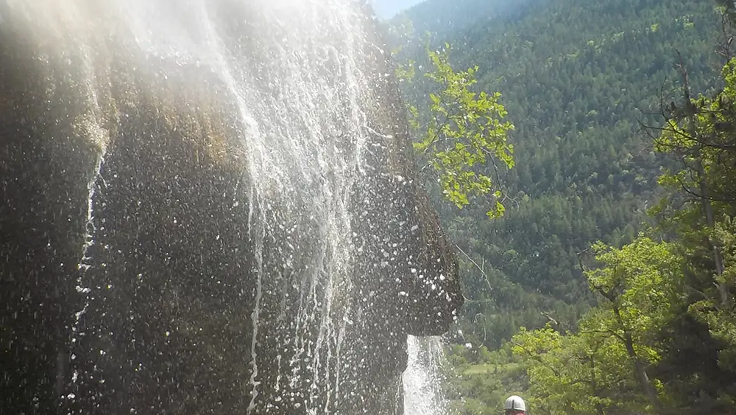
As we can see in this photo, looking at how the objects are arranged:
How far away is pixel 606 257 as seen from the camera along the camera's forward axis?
81.2ft

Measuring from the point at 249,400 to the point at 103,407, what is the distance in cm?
167

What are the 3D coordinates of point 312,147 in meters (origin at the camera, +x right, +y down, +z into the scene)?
(-0.57, -0.64, 9.40)

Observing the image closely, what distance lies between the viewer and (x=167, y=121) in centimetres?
753

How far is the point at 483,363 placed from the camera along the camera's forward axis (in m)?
55.8

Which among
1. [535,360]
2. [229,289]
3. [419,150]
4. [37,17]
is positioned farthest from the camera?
[535,360]

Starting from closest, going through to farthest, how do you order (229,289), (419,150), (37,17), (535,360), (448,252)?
(37,17) → (229,289) → (448,252) → (419,150) → (535,360)

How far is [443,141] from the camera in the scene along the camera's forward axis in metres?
19.3

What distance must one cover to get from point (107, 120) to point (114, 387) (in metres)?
2.21

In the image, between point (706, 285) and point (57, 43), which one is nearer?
point (57, 43)

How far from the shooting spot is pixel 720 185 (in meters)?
10.7

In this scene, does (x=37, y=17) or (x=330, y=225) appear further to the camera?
(x=330, y=225)

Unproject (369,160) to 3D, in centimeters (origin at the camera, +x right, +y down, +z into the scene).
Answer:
(3, -57, 1066)

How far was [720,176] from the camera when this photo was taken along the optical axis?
29.0 feet

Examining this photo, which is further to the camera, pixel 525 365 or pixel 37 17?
pixel 525 365

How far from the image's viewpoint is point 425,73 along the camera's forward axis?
19.6 m

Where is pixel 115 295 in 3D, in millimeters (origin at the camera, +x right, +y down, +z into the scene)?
(-2039, 726, 7341)

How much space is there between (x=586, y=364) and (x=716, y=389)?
4.12m

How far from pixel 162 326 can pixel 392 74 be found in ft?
19.4

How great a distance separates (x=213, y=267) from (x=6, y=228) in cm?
217

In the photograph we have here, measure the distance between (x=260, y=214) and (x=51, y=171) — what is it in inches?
95.0

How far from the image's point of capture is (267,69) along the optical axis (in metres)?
9.21
